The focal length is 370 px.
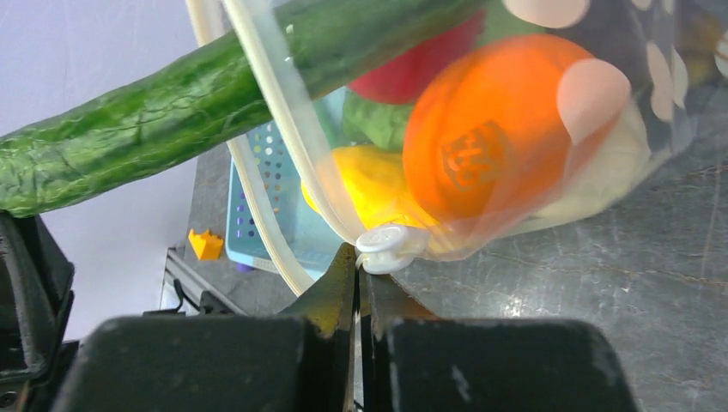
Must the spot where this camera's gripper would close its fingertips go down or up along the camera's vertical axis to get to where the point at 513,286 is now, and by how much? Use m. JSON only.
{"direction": "down", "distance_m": 0.044}

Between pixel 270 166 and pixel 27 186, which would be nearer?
pixel 27 186

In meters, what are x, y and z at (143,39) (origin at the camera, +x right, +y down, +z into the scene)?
(-0.402, -0.309, 0.678)

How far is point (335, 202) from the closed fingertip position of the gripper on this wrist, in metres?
0.04

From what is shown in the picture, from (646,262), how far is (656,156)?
0.214 ft

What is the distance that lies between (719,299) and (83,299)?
0.90 meters

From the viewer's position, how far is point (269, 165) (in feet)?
1.52

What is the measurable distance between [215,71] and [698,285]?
0.27 m

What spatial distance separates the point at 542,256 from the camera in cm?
27.1

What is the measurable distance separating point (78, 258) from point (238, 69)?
0.77 meters

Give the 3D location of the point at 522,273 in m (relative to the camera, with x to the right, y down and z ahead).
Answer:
(0.121, 0.050, 0.279)

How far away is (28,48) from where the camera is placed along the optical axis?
57.8cm

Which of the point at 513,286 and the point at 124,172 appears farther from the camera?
the point at 513,286

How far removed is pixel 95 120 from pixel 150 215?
741 millimetres

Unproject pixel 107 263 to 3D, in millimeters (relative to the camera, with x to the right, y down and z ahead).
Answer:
(-498, 111, 720)

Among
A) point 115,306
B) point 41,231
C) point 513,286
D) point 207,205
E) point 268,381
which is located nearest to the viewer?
point 268,381

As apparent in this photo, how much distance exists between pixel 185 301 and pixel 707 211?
2.429ft

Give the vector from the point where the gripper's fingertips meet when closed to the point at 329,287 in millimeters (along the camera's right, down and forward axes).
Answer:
(-7, 4, -53)

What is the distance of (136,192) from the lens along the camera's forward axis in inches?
28.70

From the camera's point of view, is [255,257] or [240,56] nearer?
[240,56]

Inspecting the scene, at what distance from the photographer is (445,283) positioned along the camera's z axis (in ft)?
1.06

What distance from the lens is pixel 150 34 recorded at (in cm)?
68.3

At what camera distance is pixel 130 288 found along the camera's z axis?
76.1 centimetres

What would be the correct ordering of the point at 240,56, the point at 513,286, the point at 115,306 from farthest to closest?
the point at 115,306 > the point at 513,286 > the point at 240,56

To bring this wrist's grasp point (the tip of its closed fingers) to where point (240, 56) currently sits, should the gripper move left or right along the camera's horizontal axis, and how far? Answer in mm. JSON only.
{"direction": "left", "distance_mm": 32}

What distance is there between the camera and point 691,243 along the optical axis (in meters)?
0.21

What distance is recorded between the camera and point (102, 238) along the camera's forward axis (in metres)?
0.70
